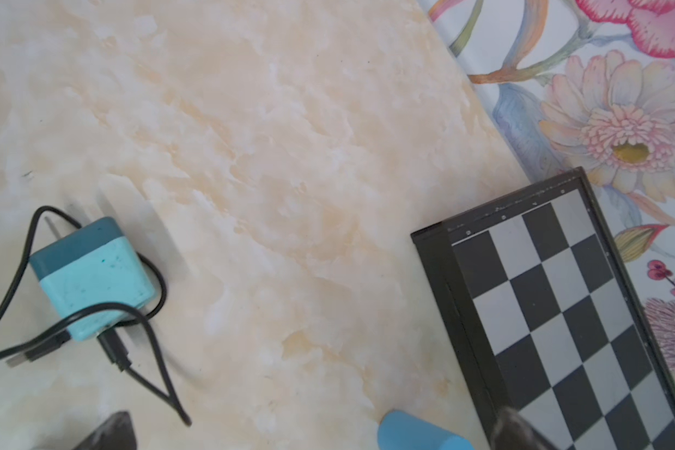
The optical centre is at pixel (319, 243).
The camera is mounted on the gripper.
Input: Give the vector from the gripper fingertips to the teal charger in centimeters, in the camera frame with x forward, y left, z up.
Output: (8.1, 10.6, 2.9)
